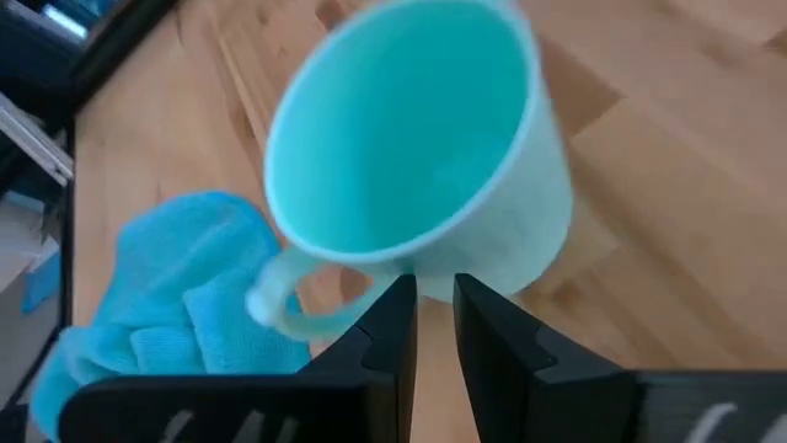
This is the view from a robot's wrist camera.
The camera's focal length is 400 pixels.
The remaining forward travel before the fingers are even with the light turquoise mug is 73 millimeters.
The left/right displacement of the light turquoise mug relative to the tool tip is 2 millimeters to the left.
